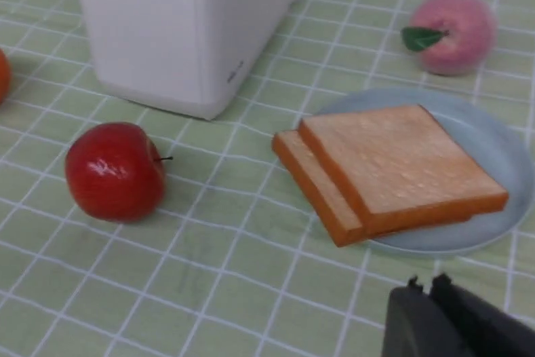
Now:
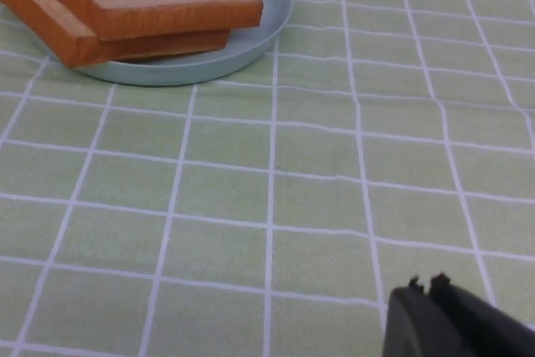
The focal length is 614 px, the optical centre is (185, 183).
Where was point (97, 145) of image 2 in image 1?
[353, 310]
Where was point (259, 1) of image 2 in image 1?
[505, 193]
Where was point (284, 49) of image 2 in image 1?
[524, 228]
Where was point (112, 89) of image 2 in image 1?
[367, 255]
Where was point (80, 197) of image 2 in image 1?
out of view
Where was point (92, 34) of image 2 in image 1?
[360, 225]
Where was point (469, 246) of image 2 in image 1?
out of view
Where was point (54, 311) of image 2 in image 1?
out of view
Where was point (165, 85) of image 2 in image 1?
[411, 257]
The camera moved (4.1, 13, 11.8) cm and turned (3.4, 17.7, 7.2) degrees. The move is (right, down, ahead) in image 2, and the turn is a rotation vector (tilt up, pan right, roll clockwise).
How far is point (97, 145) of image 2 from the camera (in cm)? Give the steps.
Match in image 1: (353, 310)
Lens distortion: small
Without the rotation = (353, 310) rotated by (-3.4, -17.7, -7.2) degrees = (177, 333)
Shift in y = 333 - 145 = 188 px
Pixels from centre = 333 - 183 = 150 px
Depth = (focal length * move down - pixels from centre * move ahead) / shift = (614 * 13 - 150 * 11.8) / 188 = (7982 - 1770) / 188 = 6212 / 188 = 33.0 cm
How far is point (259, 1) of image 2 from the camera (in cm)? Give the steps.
Match in image 1: (505, 193)
Lens distortion: small
Without the rotation = (505, 193) rotated by (-3.4, -17.7, -7.2) degrees = (293, 202)
Shift in y = 202 - 1 = 201 px
Pixels from centre = 202 - 183 = 19 px
Depth = (focal length * move down - pixels from centre * move ahead) / shift = (614 * 13 - 19 * 11.8) / 201 = (7982 - 224.2) / 201 = 7757.8 / 201 = 38.6 cm
